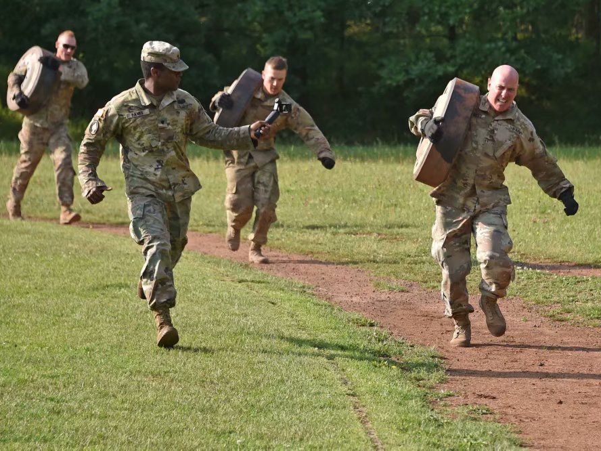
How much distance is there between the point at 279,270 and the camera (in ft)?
81.5

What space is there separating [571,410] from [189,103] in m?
4.13

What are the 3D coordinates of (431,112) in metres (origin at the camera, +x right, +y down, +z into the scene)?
(1.01, -0.87, 17.24)

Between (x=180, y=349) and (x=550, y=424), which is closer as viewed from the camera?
(x=550, y=424)

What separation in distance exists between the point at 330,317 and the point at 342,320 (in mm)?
184

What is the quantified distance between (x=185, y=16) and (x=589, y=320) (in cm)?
4960

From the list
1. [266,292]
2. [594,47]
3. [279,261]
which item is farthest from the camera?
[594,47]

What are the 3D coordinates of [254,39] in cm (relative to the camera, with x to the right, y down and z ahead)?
(-157, -629, 7543)

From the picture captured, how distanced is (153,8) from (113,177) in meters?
26.7

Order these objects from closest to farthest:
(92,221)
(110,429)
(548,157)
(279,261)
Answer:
(110,429) → (548,157) → (279,261) → (92,221)

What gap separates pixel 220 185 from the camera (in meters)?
39.8

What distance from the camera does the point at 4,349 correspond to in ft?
50.5

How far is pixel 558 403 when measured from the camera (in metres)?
14.2

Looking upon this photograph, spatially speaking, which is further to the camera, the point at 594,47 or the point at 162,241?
the point at 594,47

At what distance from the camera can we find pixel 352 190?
37.5m

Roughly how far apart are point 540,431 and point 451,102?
4.16 meters

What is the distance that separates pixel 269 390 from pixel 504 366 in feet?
9.38

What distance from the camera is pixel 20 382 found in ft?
45.2

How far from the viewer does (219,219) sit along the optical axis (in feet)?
110

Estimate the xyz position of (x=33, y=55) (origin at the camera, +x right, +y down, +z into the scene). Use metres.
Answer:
(-3.68, -2.34, 30.65)

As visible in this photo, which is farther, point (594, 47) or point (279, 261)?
point (594, 47)

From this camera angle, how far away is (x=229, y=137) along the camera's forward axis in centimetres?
1672

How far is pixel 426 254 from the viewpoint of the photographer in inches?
1059
